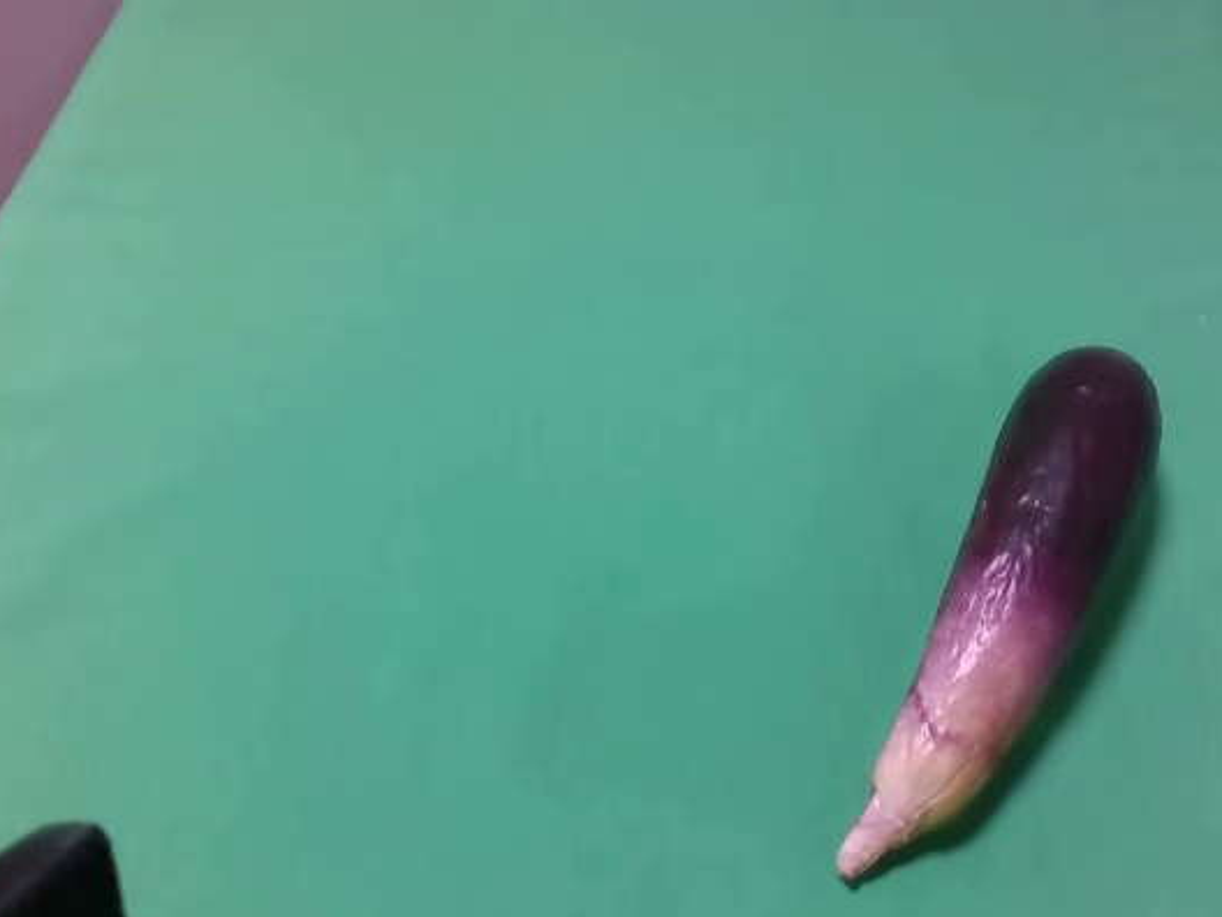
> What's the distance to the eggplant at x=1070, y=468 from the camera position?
36.9 centimeters
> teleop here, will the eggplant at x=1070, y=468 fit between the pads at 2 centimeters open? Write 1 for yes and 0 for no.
0
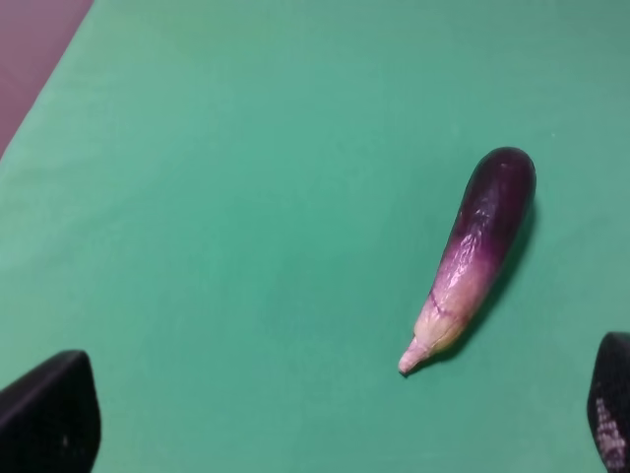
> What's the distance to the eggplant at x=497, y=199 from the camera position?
36.9 centimeters
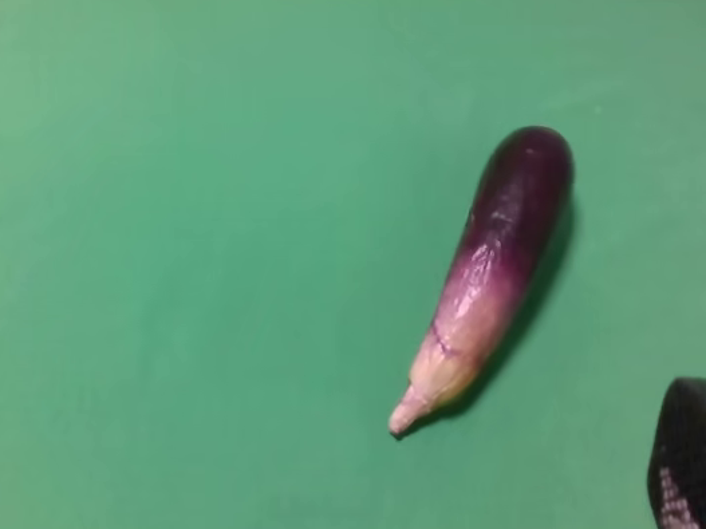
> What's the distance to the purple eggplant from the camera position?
37.5 centimeters
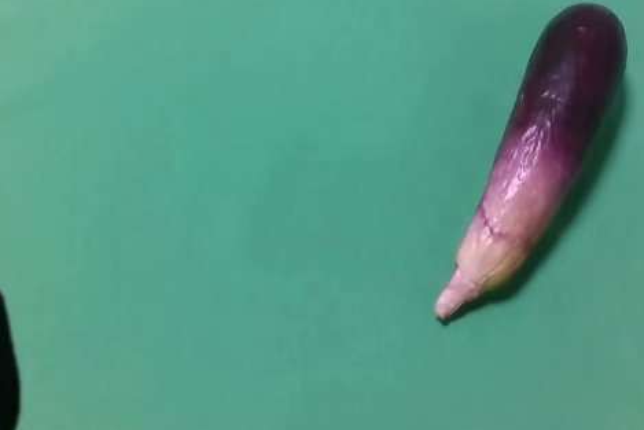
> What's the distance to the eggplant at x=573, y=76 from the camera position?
36.9 centimeters
